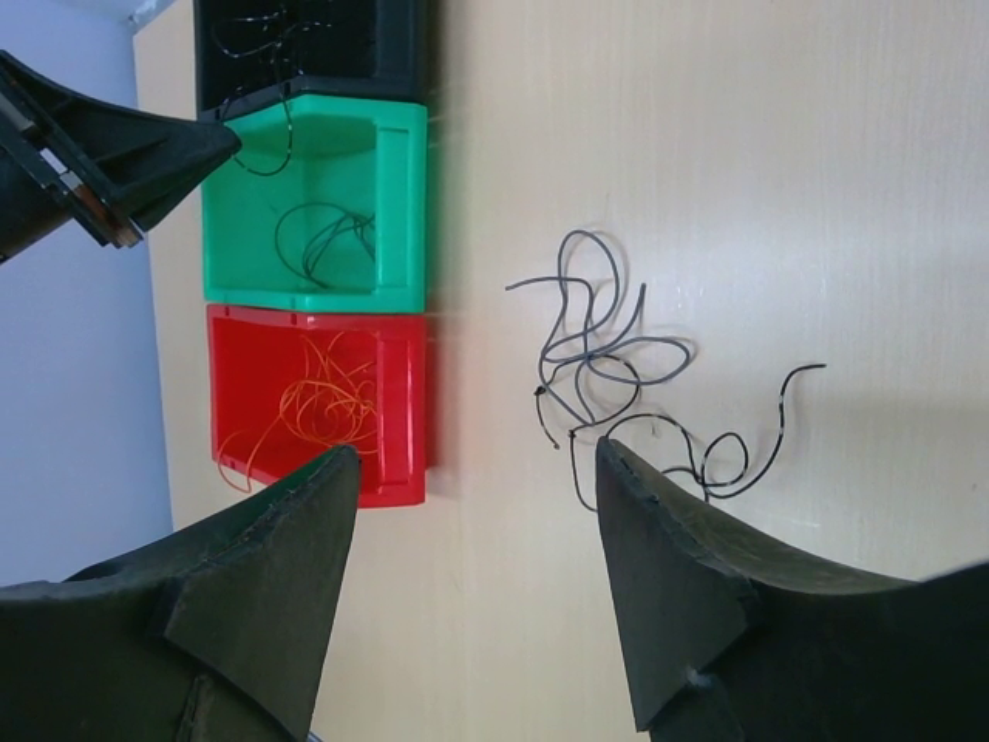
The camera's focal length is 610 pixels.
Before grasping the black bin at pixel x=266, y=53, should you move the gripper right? nope
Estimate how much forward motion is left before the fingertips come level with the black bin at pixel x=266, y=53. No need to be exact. Looking down the gripper's axis, the fingertips are behind the black bin at pixel x=266, y=53 by 15 inches.
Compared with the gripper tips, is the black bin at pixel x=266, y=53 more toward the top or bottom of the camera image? The black bin at pixel x=266, y=53 is closer to the top edge than the gripper tips.
